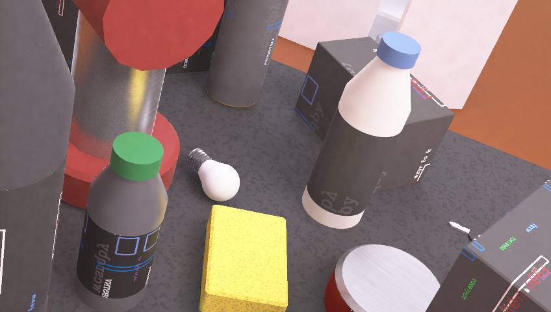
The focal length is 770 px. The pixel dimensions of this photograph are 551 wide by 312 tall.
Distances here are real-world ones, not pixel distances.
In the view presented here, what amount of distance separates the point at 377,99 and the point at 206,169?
0.149 metres

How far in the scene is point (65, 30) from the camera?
628 mm

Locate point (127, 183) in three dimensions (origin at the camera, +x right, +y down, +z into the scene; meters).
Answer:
(-0.088, 0.016, 0.452)

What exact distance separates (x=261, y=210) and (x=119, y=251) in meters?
0.178

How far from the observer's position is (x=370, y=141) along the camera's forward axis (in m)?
0.579

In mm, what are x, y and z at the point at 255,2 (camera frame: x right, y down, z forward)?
(-17, -131, 657)

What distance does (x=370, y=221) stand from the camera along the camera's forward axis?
2.149 ft

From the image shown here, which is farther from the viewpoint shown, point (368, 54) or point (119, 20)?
point (368, 54)

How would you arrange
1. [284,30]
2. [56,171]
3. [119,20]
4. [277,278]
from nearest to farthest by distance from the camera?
[56,171]
[119,20]
[277,278]
[284,30]

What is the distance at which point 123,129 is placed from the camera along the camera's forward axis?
55.7cm

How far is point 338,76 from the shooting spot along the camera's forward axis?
69.1cm

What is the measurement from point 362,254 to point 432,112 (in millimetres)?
162

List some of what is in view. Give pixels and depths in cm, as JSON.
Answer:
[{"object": "bottle", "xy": [362, 134], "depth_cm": 57.7}, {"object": "bulb", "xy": [214, 175], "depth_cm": 60.4}]

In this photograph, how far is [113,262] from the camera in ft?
1.572

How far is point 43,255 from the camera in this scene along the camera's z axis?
0.418 m

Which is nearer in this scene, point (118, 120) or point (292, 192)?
point (118, 120)

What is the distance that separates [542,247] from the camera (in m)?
0.332

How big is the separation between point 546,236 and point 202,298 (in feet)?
0.830
